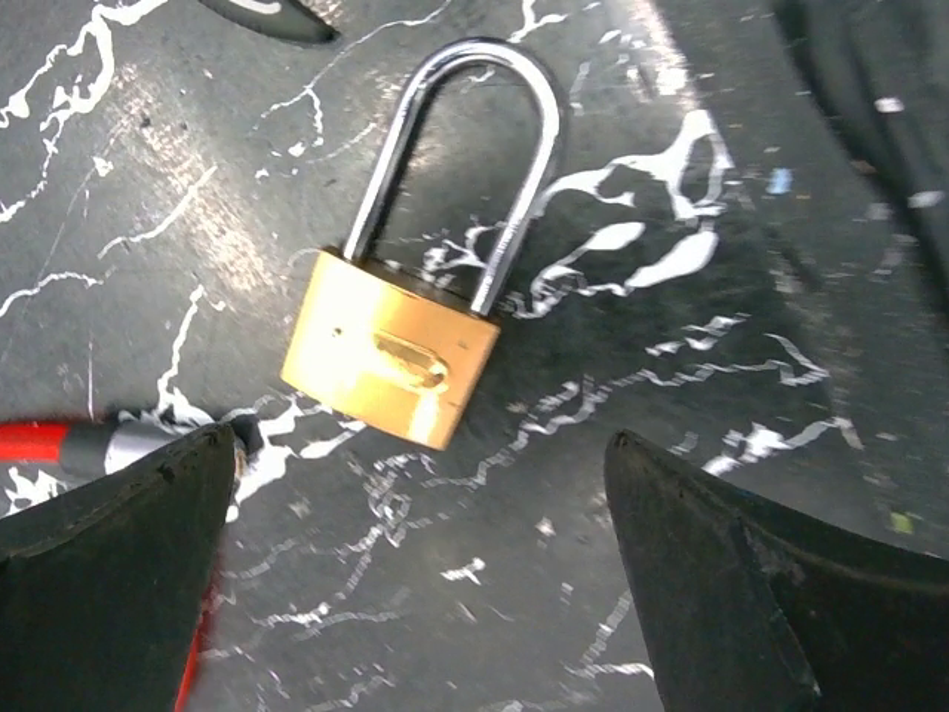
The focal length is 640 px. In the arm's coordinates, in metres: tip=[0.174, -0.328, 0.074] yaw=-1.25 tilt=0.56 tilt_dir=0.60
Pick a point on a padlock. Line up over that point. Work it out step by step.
Padlock: at (393, 349)
Spot straight below the gripper: (444, 373)
Error right in the picture ~ -0.015 m
Error up in the picture ~ 0.007 m
Picture right, in the arm's axes = (cos(yaw), sin(yaw)) = (cos(-1.25), sin(-1.25)) = (0.315, -0.949)
Picture up, in the arm's axes = (-sin(yaw), cos(yaw)) = (0.949, 0.315)
Move = error right * picture right + error up * picture up = -0.015 * (0.315, -0.949) + 0.007 * (0.949, 0.315) = (0.002, 0.016) m
New position = tip + move = (0.174, -0.328) + (0.002, 0.016) = (0.176, -0.312) m
Distance to move = sqrt(0.002**2 + 0.016**2) = 0.016 m
Lined up already (within 0.02 m)? 0.016 < 0.02, so yes
